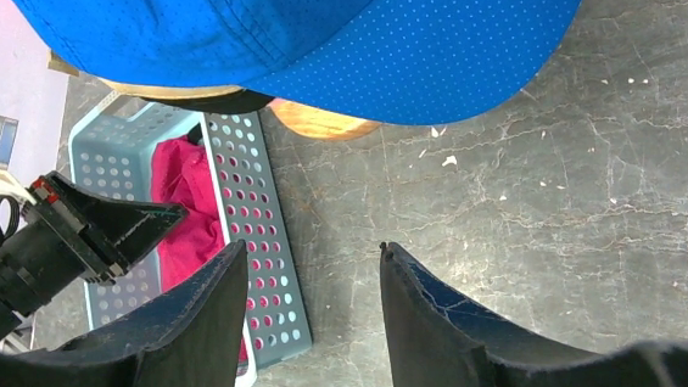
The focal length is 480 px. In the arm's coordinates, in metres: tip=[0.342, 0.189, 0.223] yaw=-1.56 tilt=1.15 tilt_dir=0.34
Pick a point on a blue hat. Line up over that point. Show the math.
Blue hat: at (404, 17)
Going straight down, the gripper lands at: (500, 266)
Offset right in the picture ≈ 0.006 m (as if seen from straight overhead; perspective puts the point's pixel left of the landing spot)
Offset up in the picture ≈ 0.109 m
Picture right, in the arm's axes = (cos(yaw), sin(yaw)) = (cos(-1.56), sin(-1.56)) = (0.011, -1.000)
Picture up, in the arm's axes = (-sin(yaw), cos(yaw)) = (1.000, 0.011)
Move = offset right × picture right + offset up × picture up = 0.006 × (0.011, -1.000) + 0.109 × (1.000, 0.011) = (0.109, -0.005) m
Goal = tip + move = (0.342, 0.189) + (0.109, -0.005) = (0.451, 0.184) m
Distance to move = √(0.109² + (-0.005)²) = 0.109 m
Lined up already (within 0.02 m)? 0.109 ≥ 0.02, so no
